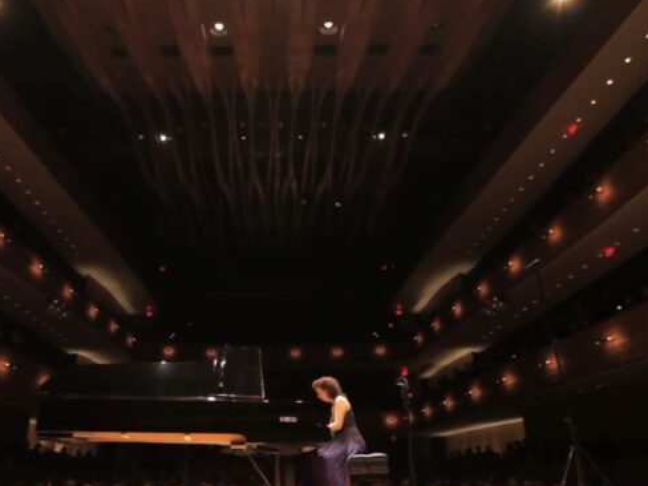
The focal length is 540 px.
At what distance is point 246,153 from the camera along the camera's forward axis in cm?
1051

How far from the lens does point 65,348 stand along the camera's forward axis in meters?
15.7

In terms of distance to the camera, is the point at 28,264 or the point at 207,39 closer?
the point at 207,39

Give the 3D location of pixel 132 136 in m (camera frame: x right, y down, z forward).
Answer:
(-3.43, -1.91, 9.31)

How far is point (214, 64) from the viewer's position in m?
8.21

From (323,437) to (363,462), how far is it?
33.0 inches

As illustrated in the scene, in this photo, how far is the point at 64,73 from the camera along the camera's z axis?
9.21 m

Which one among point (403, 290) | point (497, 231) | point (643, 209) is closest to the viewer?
point (643, 209)

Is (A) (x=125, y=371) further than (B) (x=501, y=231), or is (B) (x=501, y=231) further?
(B) (x=501, y=231)

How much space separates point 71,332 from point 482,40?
40.8 feet

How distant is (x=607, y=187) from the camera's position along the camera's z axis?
32.1 ft

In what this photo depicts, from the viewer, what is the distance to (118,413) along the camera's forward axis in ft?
13.1

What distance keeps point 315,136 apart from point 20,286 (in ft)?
24.6

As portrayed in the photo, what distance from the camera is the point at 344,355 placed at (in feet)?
58.7

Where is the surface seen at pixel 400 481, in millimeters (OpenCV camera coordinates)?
(1577, 5042, 11431)

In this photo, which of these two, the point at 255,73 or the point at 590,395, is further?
the point at 590,395

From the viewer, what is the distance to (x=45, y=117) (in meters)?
10.2

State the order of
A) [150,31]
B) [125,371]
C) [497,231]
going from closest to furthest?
[125,371], [150,31], [497,231]

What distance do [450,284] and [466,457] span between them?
17.5ft

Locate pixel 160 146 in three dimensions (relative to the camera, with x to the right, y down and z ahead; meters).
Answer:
(-3.18, -1.86, 10.14)

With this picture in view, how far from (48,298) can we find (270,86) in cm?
757

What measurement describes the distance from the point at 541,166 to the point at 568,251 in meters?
1.72

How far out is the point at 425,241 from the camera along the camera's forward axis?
14.7m
